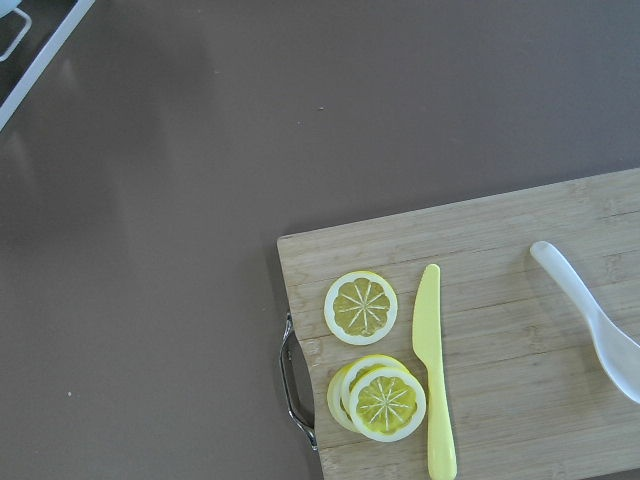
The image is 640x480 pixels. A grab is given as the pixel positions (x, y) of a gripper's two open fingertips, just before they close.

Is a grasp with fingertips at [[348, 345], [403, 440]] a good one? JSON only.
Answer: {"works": true}

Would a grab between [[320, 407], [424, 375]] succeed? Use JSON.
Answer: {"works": true}

